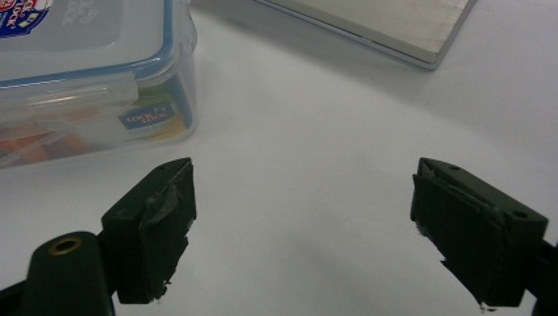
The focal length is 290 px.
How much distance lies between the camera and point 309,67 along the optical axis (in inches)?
9.06

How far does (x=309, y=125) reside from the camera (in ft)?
0.660

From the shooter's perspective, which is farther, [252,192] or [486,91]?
[486,91]

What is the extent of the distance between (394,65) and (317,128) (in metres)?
0.090

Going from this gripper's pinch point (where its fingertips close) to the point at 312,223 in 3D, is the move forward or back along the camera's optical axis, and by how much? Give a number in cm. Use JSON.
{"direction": "forward", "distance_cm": 5.4}

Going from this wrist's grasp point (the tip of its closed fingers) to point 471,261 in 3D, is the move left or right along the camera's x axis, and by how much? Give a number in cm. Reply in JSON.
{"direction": "right", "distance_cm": 3.9}

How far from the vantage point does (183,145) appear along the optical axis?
0.642 feet

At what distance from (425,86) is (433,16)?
2.71 inches

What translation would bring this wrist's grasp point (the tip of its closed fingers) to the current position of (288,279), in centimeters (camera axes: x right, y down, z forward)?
(-0.3, 5.8, 3.9)

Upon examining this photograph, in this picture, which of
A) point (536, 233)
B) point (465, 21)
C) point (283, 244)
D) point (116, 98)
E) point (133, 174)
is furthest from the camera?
point (465, 21)

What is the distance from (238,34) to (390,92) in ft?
0.458

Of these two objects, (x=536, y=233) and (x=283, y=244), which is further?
(x=283, y=244)

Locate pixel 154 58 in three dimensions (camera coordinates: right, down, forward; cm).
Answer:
(-6.0, -4.8, 13.8)

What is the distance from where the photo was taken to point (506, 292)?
0.214 feet

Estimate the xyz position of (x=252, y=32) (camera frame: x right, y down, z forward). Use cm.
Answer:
(-2.4, -11.2, 25.6)

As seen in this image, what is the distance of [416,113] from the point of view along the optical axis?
0.204m

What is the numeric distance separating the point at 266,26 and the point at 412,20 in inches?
4.89

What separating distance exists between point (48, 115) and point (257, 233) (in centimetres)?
12.3

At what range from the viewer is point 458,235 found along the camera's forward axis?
0.074m

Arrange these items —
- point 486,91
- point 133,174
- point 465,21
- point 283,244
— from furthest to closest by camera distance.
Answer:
1. point 465,21
2. point 486,91
3. point 133,174
4. point 283,244

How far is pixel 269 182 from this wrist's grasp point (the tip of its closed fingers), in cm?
6.9

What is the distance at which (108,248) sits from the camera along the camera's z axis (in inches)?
2.50

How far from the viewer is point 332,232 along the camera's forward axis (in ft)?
0.536

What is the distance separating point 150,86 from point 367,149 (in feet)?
0.445

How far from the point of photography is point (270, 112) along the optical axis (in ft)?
0.681

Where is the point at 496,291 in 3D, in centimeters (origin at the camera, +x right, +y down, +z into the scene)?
(5.0, 3.1, 6.5)

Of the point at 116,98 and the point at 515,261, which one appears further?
the point at 116,98
